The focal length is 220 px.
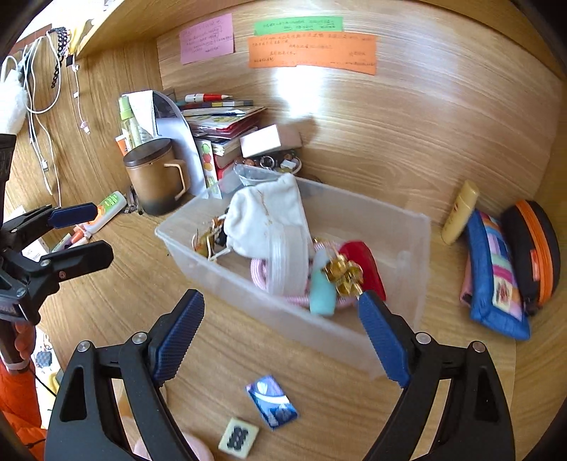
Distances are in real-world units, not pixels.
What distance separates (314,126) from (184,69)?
12.50 inches

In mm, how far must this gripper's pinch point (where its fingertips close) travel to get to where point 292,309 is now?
19

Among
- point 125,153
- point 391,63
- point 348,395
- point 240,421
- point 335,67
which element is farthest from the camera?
point 125,153

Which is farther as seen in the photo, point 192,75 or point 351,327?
point 192,75

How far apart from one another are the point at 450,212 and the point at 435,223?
3.5 centimetres

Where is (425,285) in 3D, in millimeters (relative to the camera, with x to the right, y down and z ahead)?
(116, 39, 143)

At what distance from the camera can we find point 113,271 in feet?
0.843

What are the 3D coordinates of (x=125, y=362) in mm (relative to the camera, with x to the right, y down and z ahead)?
(-52, 43, 51)

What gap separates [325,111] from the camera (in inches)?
11.67

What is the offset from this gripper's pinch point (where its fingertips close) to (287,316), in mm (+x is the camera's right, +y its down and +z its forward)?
(5, 25, 30)

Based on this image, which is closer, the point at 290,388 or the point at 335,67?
the point at 290,388

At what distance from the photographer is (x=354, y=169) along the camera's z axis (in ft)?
1.098

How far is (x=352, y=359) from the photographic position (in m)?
0.156

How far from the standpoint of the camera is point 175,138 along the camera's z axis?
0.307 metres

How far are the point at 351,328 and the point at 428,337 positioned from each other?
5.81 inches

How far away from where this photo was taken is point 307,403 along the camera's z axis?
0.150 metres

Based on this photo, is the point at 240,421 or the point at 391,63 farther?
the point at 391,63

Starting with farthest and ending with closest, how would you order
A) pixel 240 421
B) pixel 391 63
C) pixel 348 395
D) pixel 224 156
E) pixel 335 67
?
pixel 224 156 > pixel 335 67 > pixel 391 63 > pixel 348 395 > pixel 240 421

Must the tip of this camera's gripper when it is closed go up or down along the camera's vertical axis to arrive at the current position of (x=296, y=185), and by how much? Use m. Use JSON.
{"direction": "up", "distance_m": 0.097}

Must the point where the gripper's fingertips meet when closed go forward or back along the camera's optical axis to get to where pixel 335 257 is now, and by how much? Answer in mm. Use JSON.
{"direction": "forward", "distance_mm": 61}

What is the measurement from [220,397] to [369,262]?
193mm

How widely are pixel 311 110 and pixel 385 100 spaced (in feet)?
0.389

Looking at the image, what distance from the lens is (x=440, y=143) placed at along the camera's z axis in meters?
0.234

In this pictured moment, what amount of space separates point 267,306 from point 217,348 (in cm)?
8.4

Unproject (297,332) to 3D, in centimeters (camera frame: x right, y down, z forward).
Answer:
(1.5, 8.3, 17.6)

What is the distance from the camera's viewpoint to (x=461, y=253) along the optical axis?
0.259m

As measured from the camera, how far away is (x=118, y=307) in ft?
0.709
